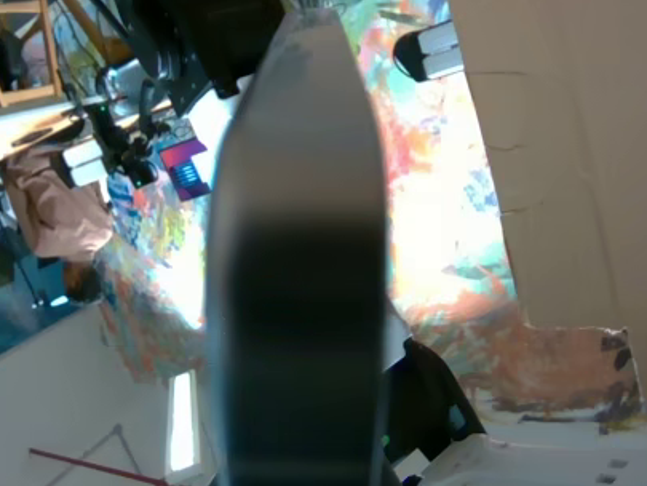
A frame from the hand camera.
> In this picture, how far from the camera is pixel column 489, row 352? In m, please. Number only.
2.81
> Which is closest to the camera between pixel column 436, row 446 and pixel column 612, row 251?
pixel column 436, row 446
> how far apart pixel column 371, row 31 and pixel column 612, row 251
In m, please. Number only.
1.86
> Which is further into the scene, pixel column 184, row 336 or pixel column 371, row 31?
pixel column 184, row 336
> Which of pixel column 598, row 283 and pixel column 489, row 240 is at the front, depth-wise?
pixel column 598, row 283
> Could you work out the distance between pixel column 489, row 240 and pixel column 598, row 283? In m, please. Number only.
1.76
